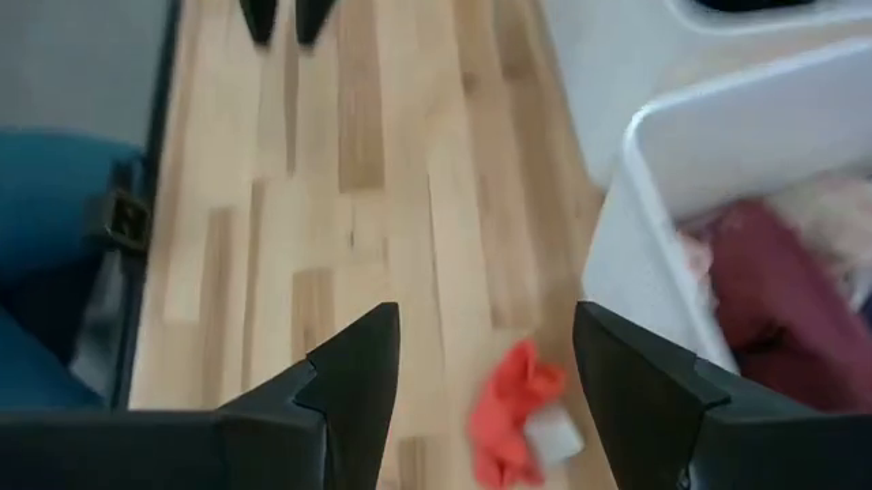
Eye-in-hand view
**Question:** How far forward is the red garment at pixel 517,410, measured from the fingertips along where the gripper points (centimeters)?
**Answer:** 16.8 cm

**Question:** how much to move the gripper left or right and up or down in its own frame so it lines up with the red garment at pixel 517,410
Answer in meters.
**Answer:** 0.045 m to the right, then 0.173 m down

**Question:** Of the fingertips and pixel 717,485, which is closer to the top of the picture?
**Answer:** the fingertips

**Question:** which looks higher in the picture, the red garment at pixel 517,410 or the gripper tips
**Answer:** the gripper tips

